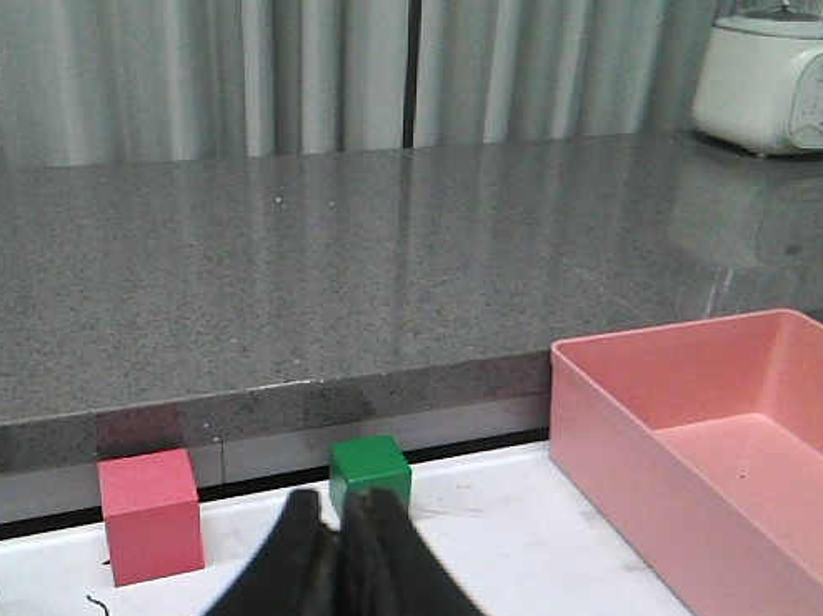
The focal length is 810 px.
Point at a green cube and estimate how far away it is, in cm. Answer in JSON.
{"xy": [369, 475], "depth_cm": 56.8}
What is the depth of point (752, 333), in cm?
69.0
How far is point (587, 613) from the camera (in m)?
0.523
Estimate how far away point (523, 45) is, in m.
1.212
